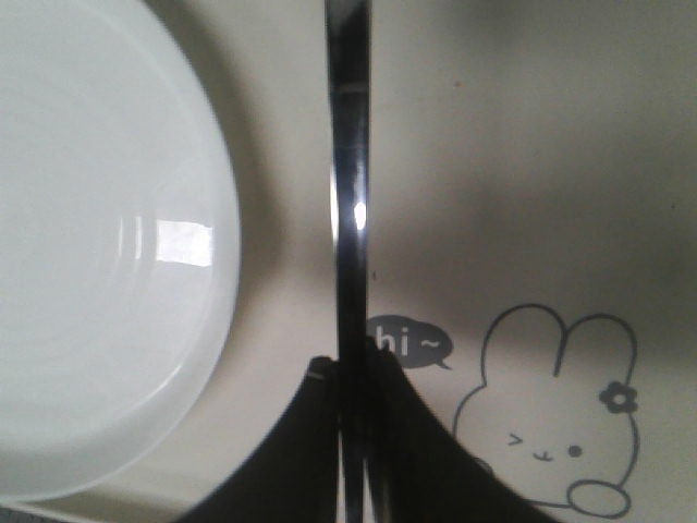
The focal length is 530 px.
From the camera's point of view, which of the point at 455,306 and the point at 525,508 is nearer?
the point at 525,508

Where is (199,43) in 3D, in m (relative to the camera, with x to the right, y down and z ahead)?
(-0.046, -0.065, 0.171)

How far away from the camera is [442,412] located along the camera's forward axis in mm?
185

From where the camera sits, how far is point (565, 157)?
0.544 feet

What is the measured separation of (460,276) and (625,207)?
0.177 feet

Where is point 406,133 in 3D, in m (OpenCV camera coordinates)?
(0.019, -0.036, 0.169)

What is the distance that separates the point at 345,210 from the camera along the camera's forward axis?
0.082 meters

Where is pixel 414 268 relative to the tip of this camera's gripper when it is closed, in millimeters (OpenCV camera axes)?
(20, -25, 60)

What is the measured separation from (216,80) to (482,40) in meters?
0.084

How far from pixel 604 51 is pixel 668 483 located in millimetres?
141

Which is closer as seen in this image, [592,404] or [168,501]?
[592,404]

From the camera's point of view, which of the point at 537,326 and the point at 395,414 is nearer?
the point at 395,414

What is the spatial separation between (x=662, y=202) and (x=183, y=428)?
7.03 inches

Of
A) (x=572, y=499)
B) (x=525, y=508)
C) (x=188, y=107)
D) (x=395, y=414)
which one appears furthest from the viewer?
(x=572, y=499)

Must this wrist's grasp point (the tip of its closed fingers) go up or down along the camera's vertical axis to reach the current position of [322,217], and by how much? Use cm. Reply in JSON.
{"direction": "up", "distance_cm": 4.2}

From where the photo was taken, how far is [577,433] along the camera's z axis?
0.180 meters

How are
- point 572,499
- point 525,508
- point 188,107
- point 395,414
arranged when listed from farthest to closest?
1. point 572,499
2. point 188,107
3. point 395,414
4. point 525,508

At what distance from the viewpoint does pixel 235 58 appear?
0.560 ft

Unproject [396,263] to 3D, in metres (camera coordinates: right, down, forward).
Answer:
(0.017, 0.005, 0.177)

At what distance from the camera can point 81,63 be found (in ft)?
0.572

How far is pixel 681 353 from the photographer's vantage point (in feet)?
0.559

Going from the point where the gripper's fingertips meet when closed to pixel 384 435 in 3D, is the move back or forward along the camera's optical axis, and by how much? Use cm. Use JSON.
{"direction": "back", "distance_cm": 3.3}

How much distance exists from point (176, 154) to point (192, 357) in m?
0.068

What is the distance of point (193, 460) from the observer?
200 mm

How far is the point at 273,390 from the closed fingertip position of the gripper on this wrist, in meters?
0.082

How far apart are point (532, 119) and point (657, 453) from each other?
0.117 metres

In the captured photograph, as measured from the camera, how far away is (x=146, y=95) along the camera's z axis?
172 mm
